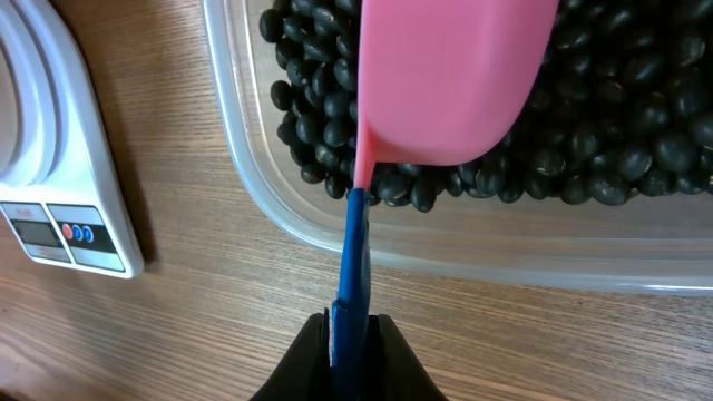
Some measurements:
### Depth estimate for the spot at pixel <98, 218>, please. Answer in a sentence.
Relative to the camera, the spot at pixel <98, 218> sits at a depth of 25 centimeters.

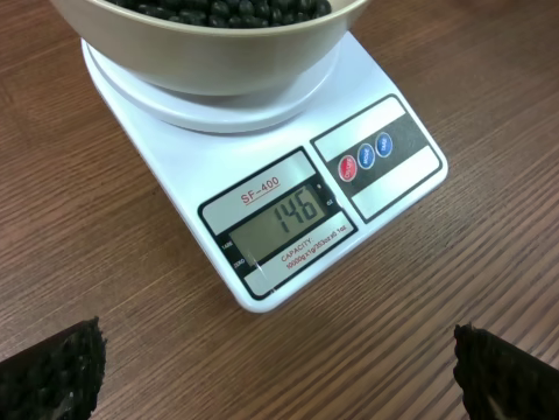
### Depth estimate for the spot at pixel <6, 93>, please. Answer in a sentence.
Relative to the camera, the spot at pixel <6, 93> sits at a depth of 22 centimeters.

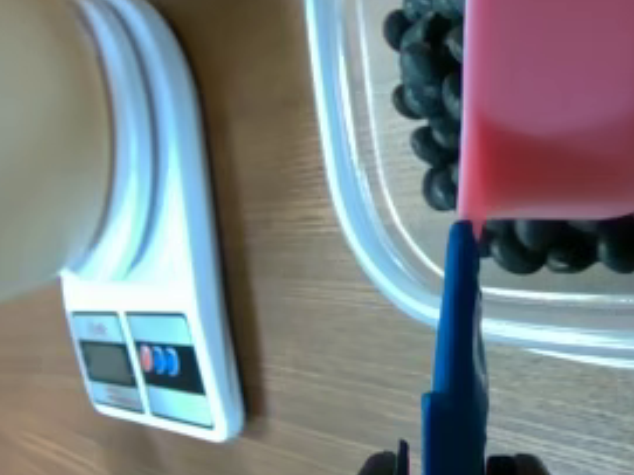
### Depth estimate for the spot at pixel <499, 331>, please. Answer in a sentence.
Relative to the camera, the spot at pixel <499, 331> sits at a depth of 14 centimeters.

